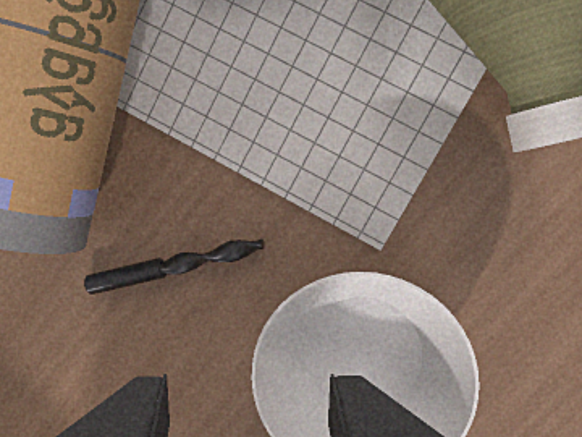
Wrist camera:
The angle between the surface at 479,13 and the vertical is 33°.
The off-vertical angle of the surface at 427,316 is 27°.
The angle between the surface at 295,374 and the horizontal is 59°.
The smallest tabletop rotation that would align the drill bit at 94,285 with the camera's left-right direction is 14°.
